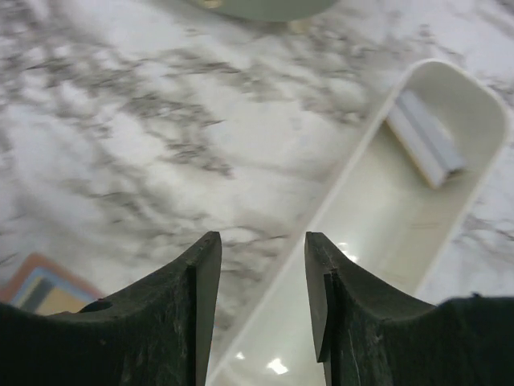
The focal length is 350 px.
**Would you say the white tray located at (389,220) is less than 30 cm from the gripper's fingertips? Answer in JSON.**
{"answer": true}

